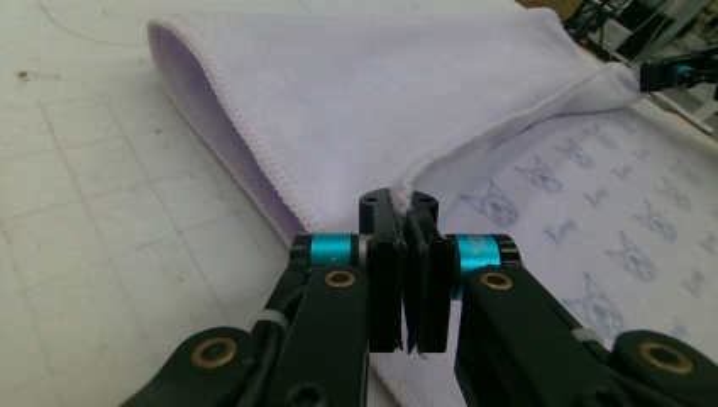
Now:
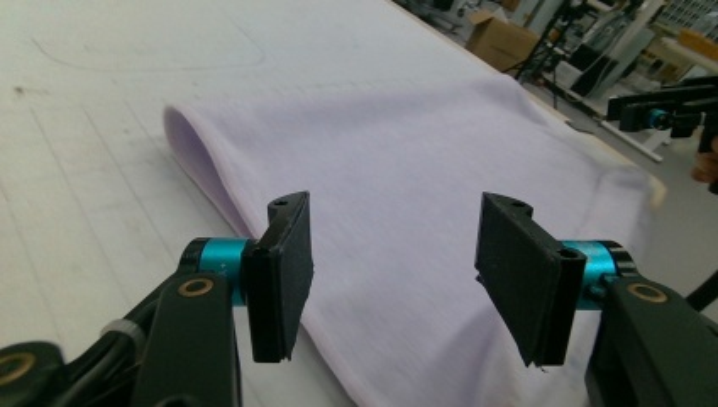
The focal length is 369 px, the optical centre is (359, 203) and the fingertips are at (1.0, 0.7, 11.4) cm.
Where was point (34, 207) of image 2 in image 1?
[44, 251]
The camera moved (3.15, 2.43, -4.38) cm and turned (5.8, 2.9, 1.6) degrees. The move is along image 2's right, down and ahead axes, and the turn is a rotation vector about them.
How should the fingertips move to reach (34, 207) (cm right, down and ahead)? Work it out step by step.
In image 1: (44, 251)
Lens distortion: small
Without the rotation = (44, 251) rotated by (-5.8, -2.9, -1.6) degrees = (5, 303)
Disparity in y = 303 - 207 = 96 px
Pixels from centre = 303 - 203 = 100 px
Depth = (focal length · move down - pixels from centre · move ahead) / disparity = (369 · 2.43 - 100 · (-4.38)) / 96 = (896.67 - (-438)) / 96 = 1334.67 / 96 = 13.9 cm
Right of the camera ≈ -12.4 cm
Down from the camera ≈ 0.2 cm
From the fingertips = (right, down, depth) - fingertips = (-12.4, 0.2, 13.9) - (1.0, 0.7, 11.4) = (-13.4, -0.5, 2.5) cm
Between the fingers? no
